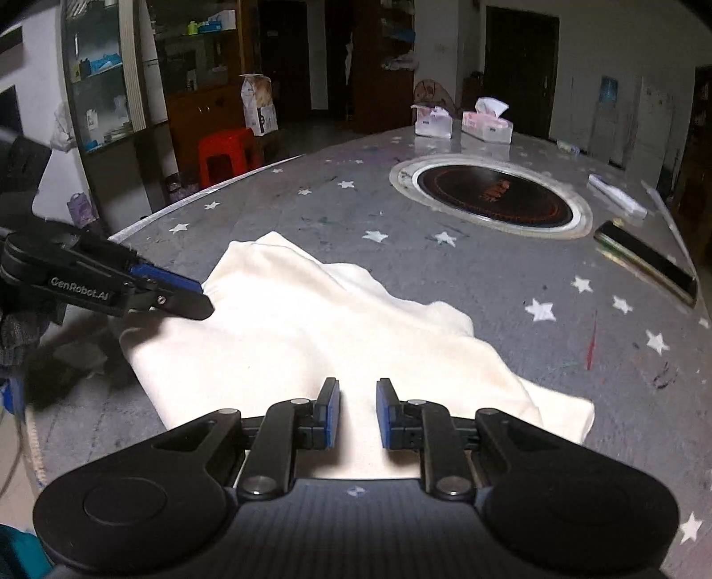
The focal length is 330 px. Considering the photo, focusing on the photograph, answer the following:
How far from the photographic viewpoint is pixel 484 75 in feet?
11.504

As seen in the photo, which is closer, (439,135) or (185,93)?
(439,135)

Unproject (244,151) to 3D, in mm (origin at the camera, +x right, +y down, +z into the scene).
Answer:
(-682, -967, 1801)

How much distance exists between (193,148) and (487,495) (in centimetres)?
229.3

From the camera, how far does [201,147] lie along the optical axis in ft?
5.608

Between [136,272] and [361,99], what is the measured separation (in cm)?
405.6

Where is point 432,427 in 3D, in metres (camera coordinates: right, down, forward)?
(0.020, 0.031, 0.082)

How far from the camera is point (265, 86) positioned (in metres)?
1.829

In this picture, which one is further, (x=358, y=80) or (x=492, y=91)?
(x=492, y=91)

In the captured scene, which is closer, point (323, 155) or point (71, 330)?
point (71, 330)

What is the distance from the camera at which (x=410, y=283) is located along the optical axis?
10.28 inches

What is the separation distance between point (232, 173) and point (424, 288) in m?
1.913

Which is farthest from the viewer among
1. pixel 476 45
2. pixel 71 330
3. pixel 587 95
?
pixel 476 45

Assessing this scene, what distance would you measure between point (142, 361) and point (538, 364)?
25.4 cm

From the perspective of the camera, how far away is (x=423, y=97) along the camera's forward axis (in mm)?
3549

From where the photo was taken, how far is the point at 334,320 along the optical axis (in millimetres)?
191

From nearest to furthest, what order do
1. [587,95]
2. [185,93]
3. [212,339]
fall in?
1. [212,339]
2. [185,93]
3. [587,95]

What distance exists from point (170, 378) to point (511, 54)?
515.0 centimetres

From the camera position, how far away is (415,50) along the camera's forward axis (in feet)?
10.513

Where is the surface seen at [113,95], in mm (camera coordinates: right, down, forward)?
(-1184, -1039, 1032)

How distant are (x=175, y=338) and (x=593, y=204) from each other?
0.596m

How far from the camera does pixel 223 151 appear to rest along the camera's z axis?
5.647 ft

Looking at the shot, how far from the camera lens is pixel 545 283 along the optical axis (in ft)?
0.859
